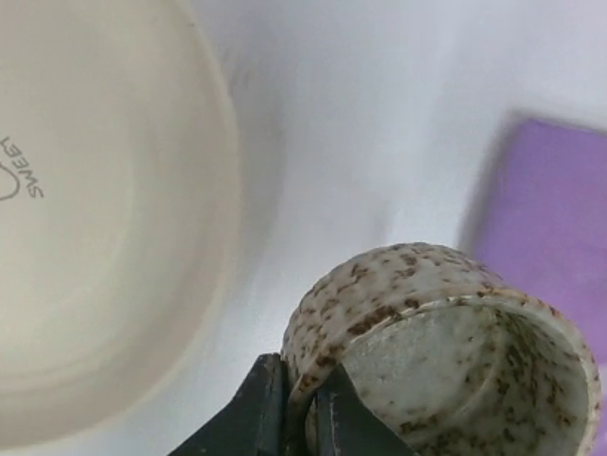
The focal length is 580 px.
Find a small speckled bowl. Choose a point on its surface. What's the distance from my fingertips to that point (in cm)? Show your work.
Where the fingertips would meet: pixel (300, 371), depth: about 14.9 cm
Small speckled bowl: pixel (469, 366), depth: about 16.0 cm
Ahead = object depth - fingertip depth = 16.0 - 14.9 = 1.1 cm
Right of the fingertips: about 4.7 cm
Down from the fingertips: about 0.0 cm
Straight-line distance = sqrt(ahead^2 + right^2 + down^2) = sqrt(1.1^2 + 4.7^2 + 0.0^2) = 4.8 cm
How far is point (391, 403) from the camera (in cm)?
16.6
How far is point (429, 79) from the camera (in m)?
0.209
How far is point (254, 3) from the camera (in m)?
0.200
